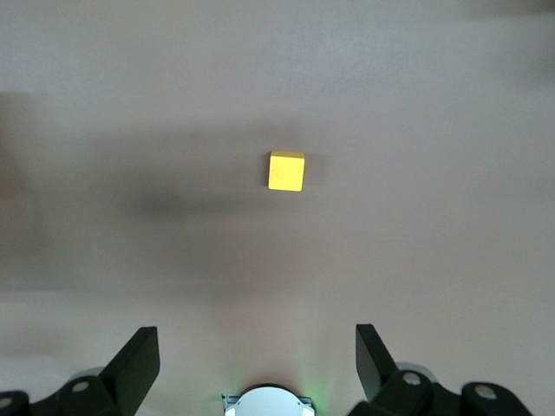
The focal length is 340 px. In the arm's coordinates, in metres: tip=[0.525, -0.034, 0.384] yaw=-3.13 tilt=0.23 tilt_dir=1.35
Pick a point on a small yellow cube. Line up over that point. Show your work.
Small yellow cube: at (286, 164)
Spot straight below the gripper: (281, 172)
Offset right in the image ≈ 0.007 m
Offset up in the image ≈ 0.013 m
Image right, in the arm's axes = (cos(yaw), sin(yaw)) = (cos(-3.13), sin(-3.13)) = (-1.000, -0.012)
Image up, in the arm's axes = (-sin(yaw), cos(yaw)) = (0.012, -1.000)
Move = offset right * image right + offset up * image up = 0.007 * (-1.000, -0.012) + 0.013 * (0.012, -1.000) = (-0.007, -0.013) m
Goal = tip + move = (0.525, -0.034) + (-0.007, -0.013) = (0.518, -0.047) m
Distance to move = sqrt((-0.007)^2 + (-0.013)^2) = 0.015 m
Lined up before the move (within 0.02 m)? 0.015 < 0.02, so yes
